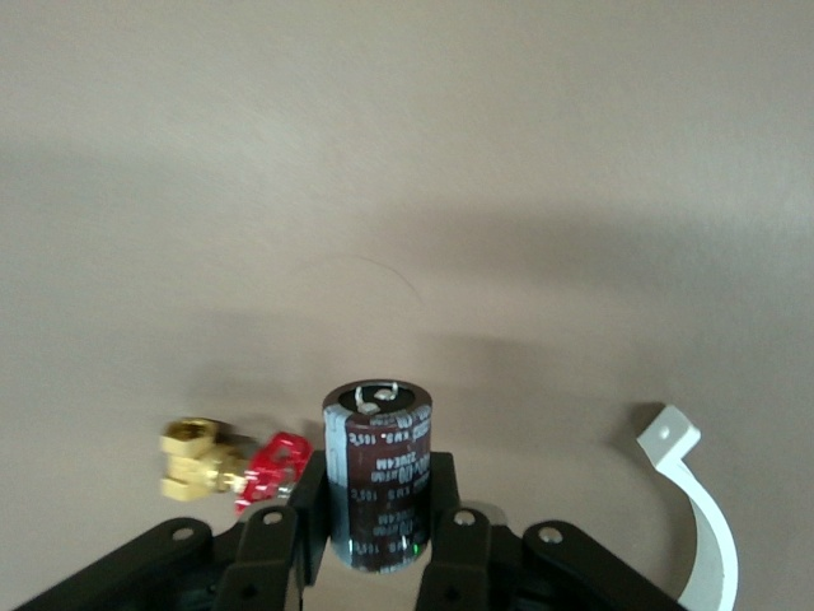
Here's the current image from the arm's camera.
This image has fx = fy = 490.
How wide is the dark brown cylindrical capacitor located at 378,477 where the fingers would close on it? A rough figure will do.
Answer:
3 centimeters
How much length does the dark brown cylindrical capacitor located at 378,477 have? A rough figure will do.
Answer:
5 centimeters
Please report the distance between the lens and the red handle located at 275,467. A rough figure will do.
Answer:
22 centimeters
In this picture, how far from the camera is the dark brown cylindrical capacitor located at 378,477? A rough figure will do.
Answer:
13 centimeters
